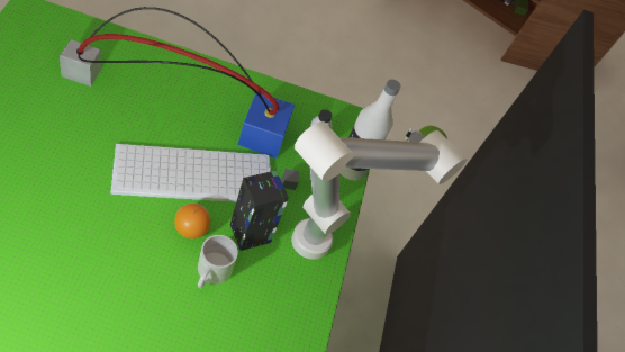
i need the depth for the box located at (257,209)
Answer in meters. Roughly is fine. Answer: 1.3
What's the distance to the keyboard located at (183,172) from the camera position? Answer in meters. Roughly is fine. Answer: 1.5
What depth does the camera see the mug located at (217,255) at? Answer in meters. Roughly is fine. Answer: 1.4
